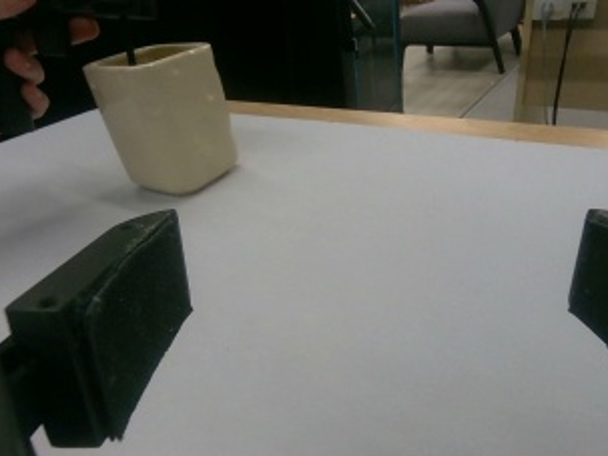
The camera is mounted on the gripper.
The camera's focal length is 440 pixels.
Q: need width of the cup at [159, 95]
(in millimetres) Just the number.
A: 99
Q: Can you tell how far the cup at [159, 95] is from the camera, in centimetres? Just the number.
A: 32.4
